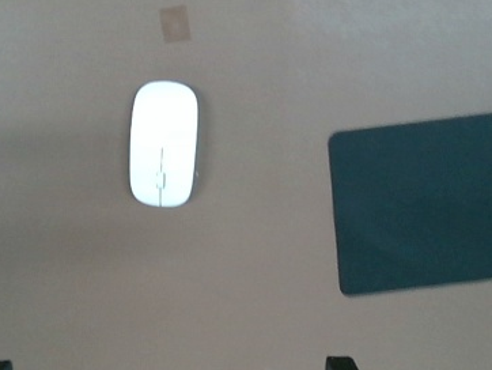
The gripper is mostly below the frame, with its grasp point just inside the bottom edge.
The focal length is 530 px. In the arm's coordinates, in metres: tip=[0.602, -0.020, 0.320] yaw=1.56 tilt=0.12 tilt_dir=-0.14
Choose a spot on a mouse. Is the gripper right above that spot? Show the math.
Mouse: pixel (163, 139)
Where the gripper would land: (199, 162)
Gap right in the picture: about -0.030 m
Gap up in the picture: about 0.025 m
Picture right, in the arm's axes = (cos(yaw), sin(yaw)) = (cos(1.56), sin(1.56)) = (0.011, 1.000)
Picture up, in the arm's axes = (-sin(yaw), cos(yaw)) = (-1.000, 0.011)
Move = gap right * picture right + gap up * picture up = -0.030 * (0.011, 1.000) + 0.025 * (-1.000, 0.011) = (-0.025, -0.030) m
Target = tip + move = (0.602, -0.020) + (-0.025, -0.030) = (0.577, -0.050) m
Distance to move = sqrt((-0.025)^2 + (-0.030)^2) = 0.039 m
Lined up (within 0.02 m)? 0.039 >= 0.02, so no
